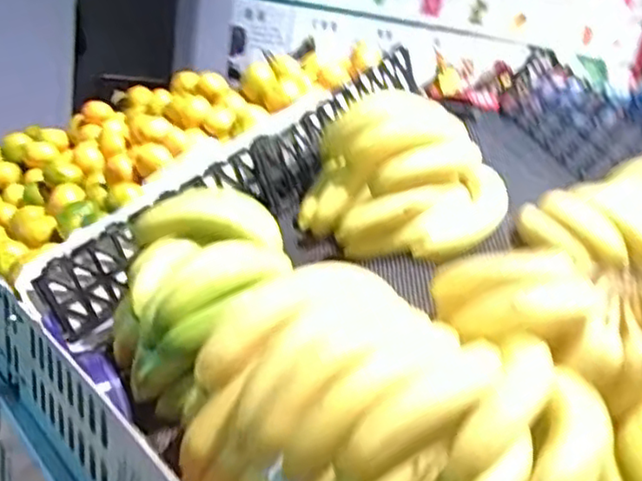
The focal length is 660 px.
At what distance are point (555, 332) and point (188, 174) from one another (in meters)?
0.532

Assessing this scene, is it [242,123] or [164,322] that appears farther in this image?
[242,123]

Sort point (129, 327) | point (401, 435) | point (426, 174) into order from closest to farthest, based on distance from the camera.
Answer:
1. point (401, 435)
2. point (129, 327)
3. point (426, 174)

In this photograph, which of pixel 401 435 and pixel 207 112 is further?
pixel 207 112

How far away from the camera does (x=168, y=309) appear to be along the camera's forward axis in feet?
2.087

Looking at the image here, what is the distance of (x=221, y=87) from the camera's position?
1.040m

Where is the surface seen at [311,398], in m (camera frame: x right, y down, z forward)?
(-0.007, 0.111, 0.466)

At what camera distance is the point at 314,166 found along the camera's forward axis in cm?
100.2

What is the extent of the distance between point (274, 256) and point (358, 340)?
7.29 inches

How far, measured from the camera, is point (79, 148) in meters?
1.041

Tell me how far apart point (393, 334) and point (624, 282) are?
20.7 centimetres

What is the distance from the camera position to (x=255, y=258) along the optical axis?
2.146 feet

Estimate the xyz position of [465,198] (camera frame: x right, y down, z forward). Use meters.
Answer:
(0.179, -0.052, 0.837)

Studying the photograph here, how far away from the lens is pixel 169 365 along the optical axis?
2.158 ft

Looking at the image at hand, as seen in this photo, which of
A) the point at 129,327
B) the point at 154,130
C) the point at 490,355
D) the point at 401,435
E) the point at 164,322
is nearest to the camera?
the point at 401,435

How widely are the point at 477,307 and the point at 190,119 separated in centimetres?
61.5

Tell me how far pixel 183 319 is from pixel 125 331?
136 mm

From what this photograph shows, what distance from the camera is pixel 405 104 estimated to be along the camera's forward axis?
841 mm

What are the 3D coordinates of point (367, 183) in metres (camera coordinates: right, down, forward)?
(0.057, -0.071, 0.828)

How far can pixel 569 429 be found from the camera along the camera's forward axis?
1.409 ft

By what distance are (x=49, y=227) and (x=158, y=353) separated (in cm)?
36.5

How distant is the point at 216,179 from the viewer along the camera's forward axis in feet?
3.000

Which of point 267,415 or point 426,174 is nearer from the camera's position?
point 267,415
